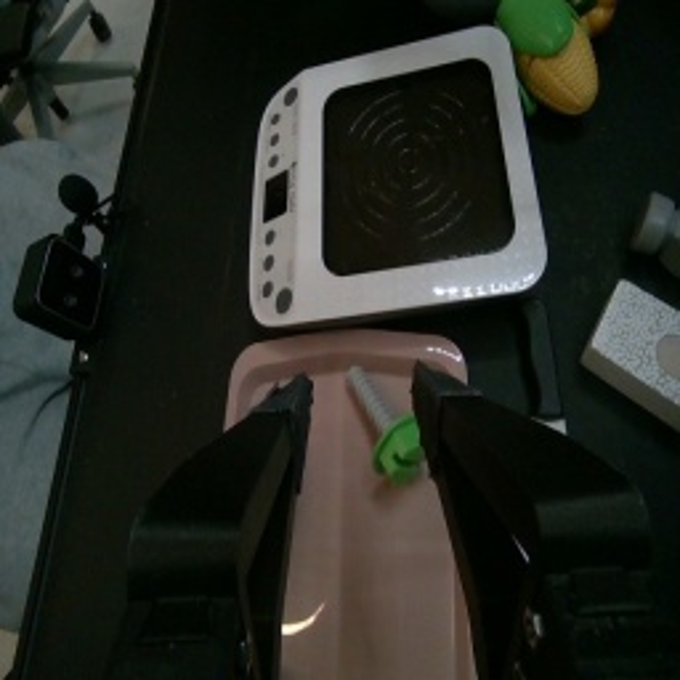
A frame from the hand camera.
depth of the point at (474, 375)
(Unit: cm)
26.2 centimetres.
